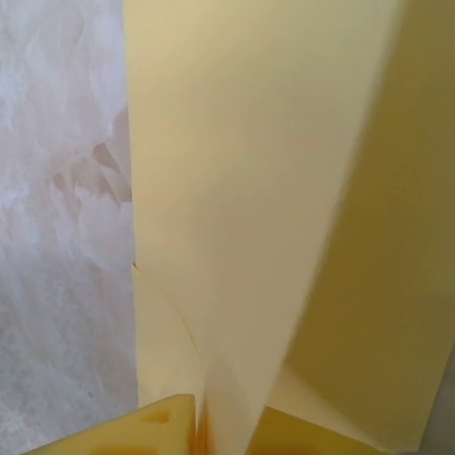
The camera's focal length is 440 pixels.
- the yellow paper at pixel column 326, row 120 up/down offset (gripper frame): up by 5.9 cm
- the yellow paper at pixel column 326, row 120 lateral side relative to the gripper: right
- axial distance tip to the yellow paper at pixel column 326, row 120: 1.0 cm
